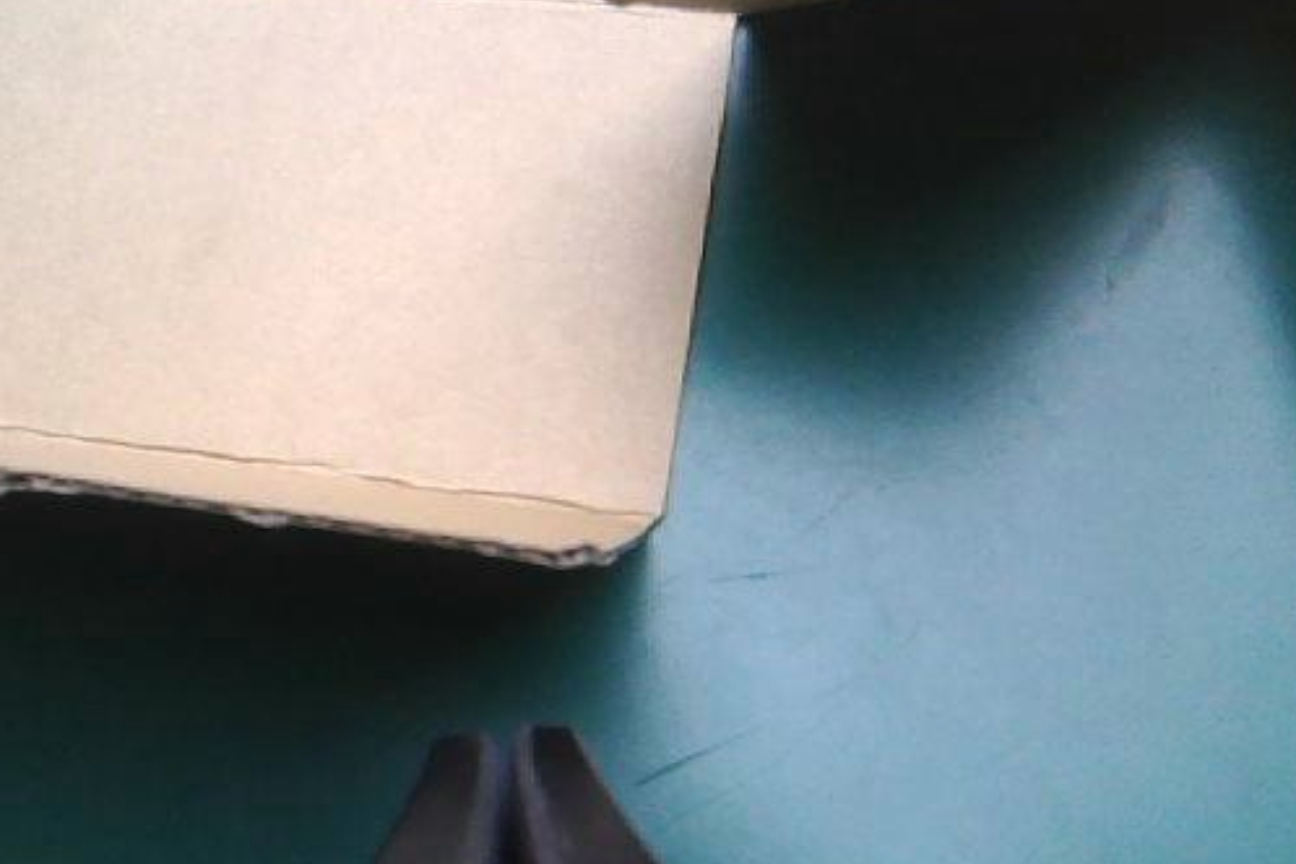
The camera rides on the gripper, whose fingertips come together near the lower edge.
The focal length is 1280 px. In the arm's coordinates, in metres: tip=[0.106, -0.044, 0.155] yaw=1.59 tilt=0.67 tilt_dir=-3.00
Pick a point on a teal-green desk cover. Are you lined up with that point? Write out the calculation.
Teal-green desk cover: pixel (953, 685)
Where the gripper would land, going straight down: (558, 849)
Gap right in the image ≈ 0.063 m
Gap up in the image ≈ 0.024 m
Image right, in the arm's axes = (cos(yaw), sin(yaw)) = (cos(1.59), sin(1.59)) = (-0.019, 1.000)
Image up, in the arm's axes = (-sin(yaw), cos(yaw)) = (-1.000, -0.019)
Move = gap right × image right + gap up × image up = 0.063 × (-0.019, 1.000) + 0.024 × (-1.000, -0.019) = (-0.025, 0.063) m
New position = tip + move = (0.106, -0.044) + (-0.025, 0.063) = (0.081, 0.019) m
Distance to move = √((-0.025)² + 0.063²) = 0.068 m
Lined up (within 0.02 m)? 0.068 ≥ 0.02, so no
